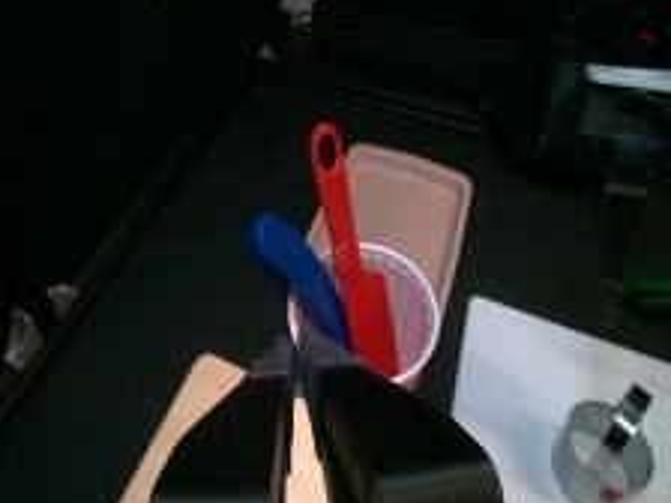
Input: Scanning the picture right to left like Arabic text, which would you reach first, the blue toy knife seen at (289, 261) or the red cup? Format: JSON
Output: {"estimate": "the red cup"}
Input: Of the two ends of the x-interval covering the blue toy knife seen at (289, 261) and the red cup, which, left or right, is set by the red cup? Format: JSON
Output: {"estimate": "right"}
